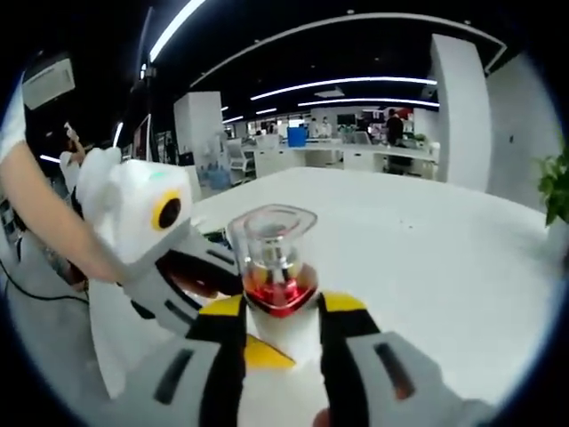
Of point [427, 107] and point [220, 310], which one is farther from the camera?
Answer:
Point [427, 107] is further.
how far away is point [402, 219] from the camera in this shot
Answer:
Somewhere near 0.4 meters.
How far back from the lens is point [266, 138]?
Answer:
Maybe 3.0 meters.
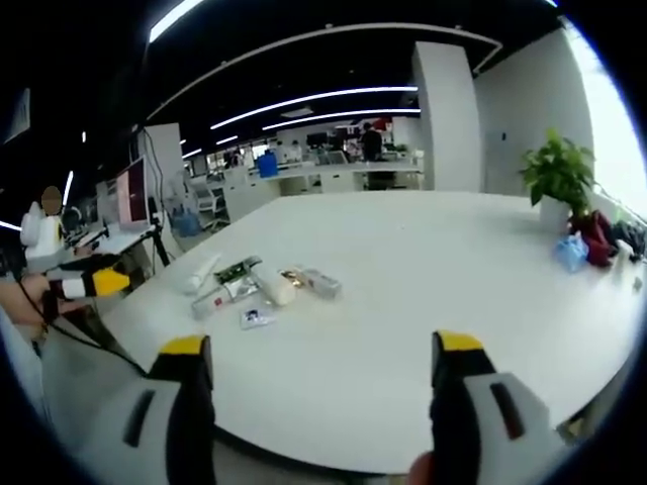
Of point [195, 189] and point [445, 190], which one is farther from the camera?
Answer:
Point [195, 189] is further.
how far away is point [425, 87] from the camera in this shot
Answer:
Somewhere near 1.9 meters.
How far back from the lens is point [346, 287]?
Answer:
Maybe 0.4 meters.
